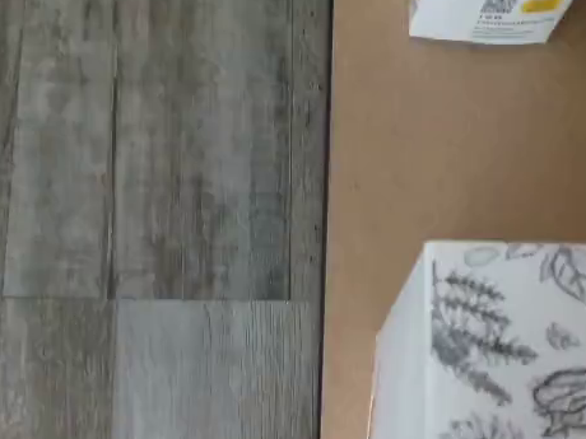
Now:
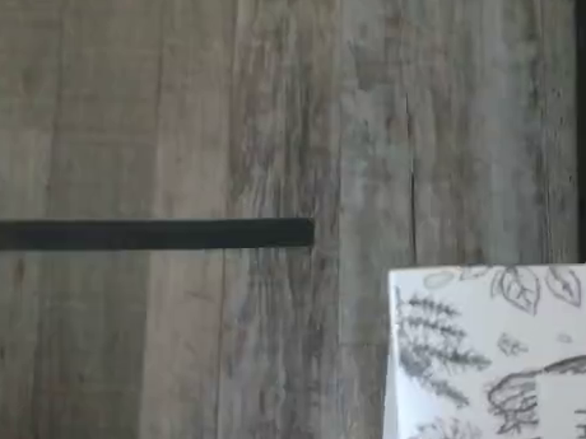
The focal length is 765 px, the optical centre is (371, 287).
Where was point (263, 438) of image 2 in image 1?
out of view
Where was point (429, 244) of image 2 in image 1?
[134, 168]
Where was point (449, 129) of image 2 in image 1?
[166, 20]
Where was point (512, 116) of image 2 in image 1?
[250, 6]
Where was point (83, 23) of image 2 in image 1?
out of view
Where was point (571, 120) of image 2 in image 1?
[325, 13]
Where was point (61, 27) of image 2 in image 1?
out of view
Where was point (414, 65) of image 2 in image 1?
out of view
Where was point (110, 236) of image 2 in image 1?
out of view
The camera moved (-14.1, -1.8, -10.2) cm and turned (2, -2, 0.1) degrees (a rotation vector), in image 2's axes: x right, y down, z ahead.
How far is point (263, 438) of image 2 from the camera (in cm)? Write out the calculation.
In image 1: out of view, so can't triangulate
Depth by eye ≈ 46.3 cm
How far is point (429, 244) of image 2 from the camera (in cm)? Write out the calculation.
In image 1: (134, 168)
Lens distortion: small
Corrected for the turn = (134, 168) rotated by (-2, 2, -0.1) degrees = (164, 197)
Disparity in x = 164 - 429 = -265 px
Pixels from centre = 164 - 371 = -207 px
Depth = (focal length × move right - pixels from centre × move ahead) / disparity = (765 × (-14.1) - (-207) × (-10.2)) / (-265) = (-10786.5 - 2111.4) / (-265) = -12897.9 / (-265) = 48.7 cm
